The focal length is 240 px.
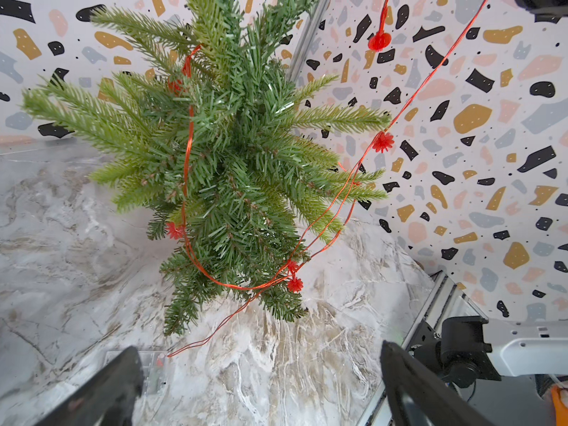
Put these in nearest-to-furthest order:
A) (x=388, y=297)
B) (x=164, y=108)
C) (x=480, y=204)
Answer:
(x=164, y=108)
(x=388, y=297)
(x=480, y=204)

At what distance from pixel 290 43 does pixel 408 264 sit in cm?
69.8

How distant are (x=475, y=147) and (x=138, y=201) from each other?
729 millimetres

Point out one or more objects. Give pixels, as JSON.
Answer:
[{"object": "string lights", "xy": [382, 141]}]

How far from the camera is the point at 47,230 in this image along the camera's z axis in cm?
35.4

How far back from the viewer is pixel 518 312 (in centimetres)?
65.5

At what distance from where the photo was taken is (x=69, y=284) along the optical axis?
32.7 centimetres

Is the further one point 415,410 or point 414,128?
point 414,128

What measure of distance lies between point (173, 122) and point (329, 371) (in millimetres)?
438

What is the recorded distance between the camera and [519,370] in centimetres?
37.8

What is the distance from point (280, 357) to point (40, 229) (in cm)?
44.1

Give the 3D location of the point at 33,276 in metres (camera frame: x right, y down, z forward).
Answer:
(-0.366, 0.087, 0.313)

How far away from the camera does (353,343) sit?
0.474 meters

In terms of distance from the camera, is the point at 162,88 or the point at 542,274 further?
the point at 542,274

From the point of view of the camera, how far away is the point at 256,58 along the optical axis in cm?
19.1

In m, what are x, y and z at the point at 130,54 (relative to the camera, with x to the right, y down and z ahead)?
(-0.317, -0.305, 0.474)

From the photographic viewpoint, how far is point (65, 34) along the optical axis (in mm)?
387

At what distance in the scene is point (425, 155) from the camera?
0.682 m
